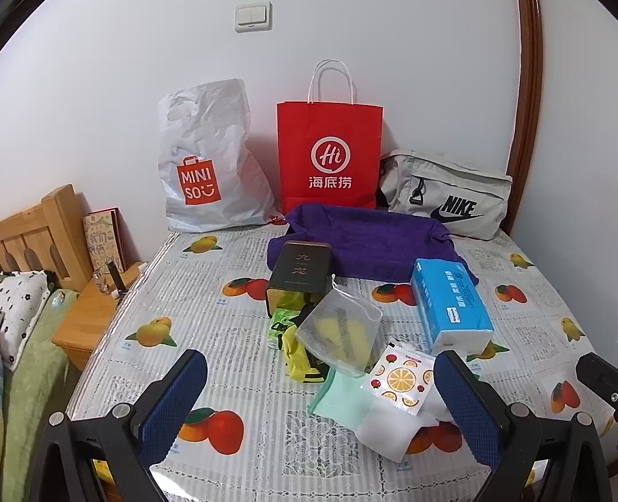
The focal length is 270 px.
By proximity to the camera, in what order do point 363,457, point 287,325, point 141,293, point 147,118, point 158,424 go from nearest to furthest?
1. point 158,424
2. point 363,457
3. point 287,325
4. point 141,293
5. point 147,118

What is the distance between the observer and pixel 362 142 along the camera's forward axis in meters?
0.555

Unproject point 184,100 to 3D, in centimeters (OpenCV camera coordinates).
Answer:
(-23.1, -28.2, 40.8)

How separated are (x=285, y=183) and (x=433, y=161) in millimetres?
344

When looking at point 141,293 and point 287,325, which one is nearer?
point 287,325

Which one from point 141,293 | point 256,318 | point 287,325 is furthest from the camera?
point 141,293

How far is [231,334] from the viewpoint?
35.7cm

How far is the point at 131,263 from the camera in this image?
0.818 m

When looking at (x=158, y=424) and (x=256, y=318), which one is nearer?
(x=158, y=424)

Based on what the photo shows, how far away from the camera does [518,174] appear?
2.158 feet

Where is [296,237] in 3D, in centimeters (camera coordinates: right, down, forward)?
(-2.4, -2.7, 52.0)

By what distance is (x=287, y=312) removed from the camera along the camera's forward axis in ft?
1.173

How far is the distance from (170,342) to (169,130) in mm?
386

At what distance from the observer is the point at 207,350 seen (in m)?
0.328

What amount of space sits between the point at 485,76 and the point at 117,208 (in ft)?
3.925

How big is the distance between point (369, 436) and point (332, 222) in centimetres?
46.7

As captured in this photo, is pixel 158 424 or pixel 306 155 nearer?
pixel 158 424

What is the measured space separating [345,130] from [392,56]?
0.906 ft

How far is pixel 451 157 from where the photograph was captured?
59.1 centimetres

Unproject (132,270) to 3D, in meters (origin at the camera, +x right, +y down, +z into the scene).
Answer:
(-0.599, 0.053, 0.778)

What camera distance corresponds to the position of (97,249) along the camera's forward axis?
2.356 feet

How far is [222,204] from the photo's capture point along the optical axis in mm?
537

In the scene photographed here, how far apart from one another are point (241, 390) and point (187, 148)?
17.10 inches
